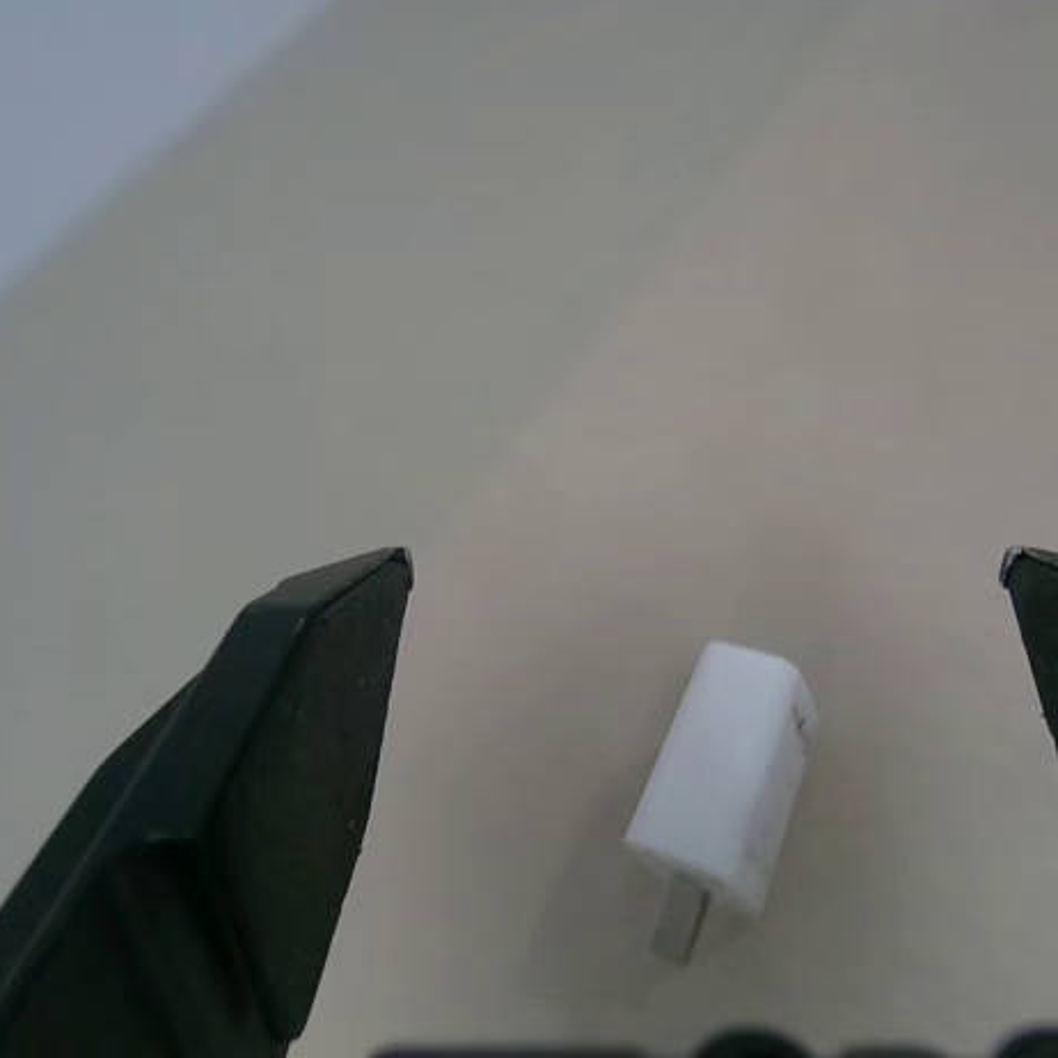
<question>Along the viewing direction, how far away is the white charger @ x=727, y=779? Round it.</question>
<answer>It's 0.17 meters away.</answer>
